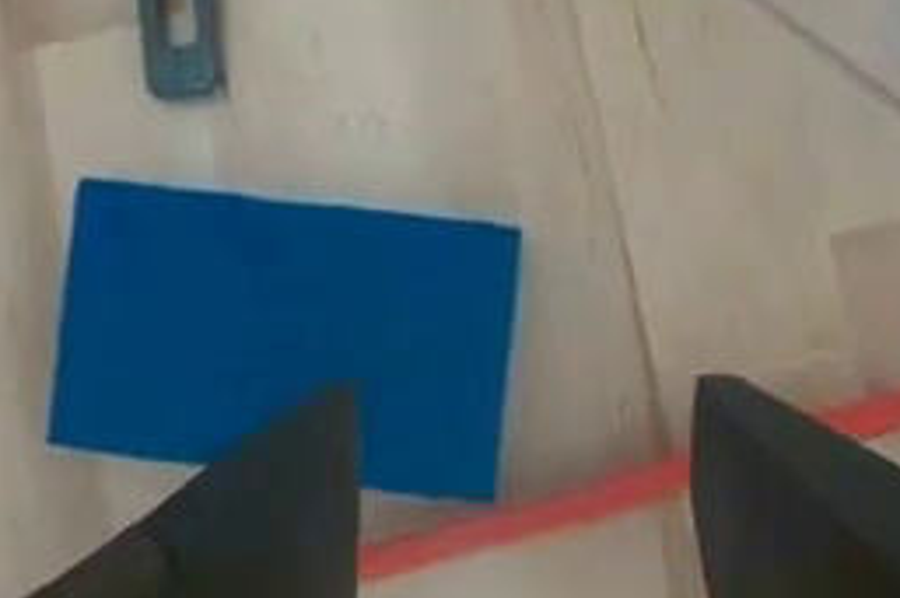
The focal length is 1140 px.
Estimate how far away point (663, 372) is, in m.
0.266
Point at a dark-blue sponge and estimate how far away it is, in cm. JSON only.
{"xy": [246, 299], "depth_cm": 26.2}
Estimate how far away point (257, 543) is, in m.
0.070
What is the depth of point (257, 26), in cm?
27.8
